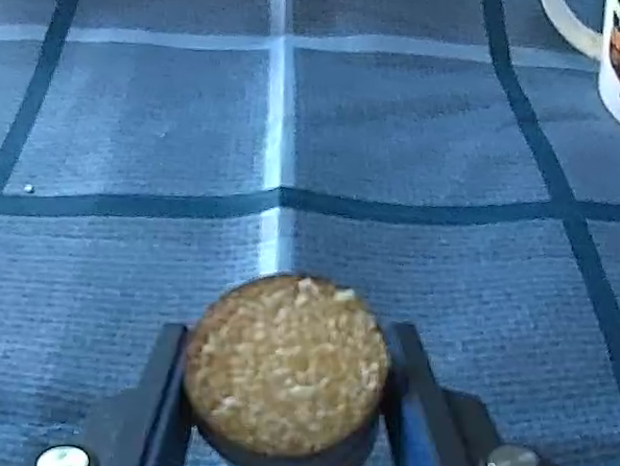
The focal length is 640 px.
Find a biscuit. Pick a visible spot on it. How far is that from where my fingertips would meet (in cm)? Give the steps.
Where the fingertips would meet: at (287, 355), depth ≈ 12.9 cm
Biscuit: at (287, 364), depth ≈ 10.0 cm
Ahead = object depth − fingertip depth = 10.0 − 12.9 = -2.9 cm
Right of the fingertips ≈ 0.0 cm
Down from the fingertips ≈ -0.7 cm
Straight-line distance = √(ahead² + right² + down²) = √((-2.9)² + 0.0² + (-0.7)²) = 3.0 cm
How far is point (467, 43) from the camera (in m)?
0.291
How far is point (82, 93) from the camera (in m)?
0.256
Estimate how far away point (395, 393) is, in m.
0.097
